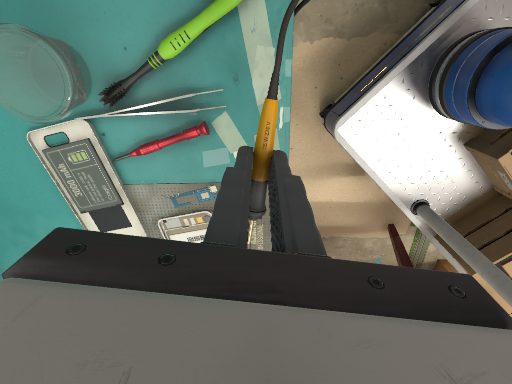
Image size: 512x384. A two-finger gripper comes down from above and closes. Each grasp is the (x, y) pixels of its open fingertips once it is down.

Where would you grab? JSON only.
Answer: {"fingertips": [[47, 16], [95, 111]]}

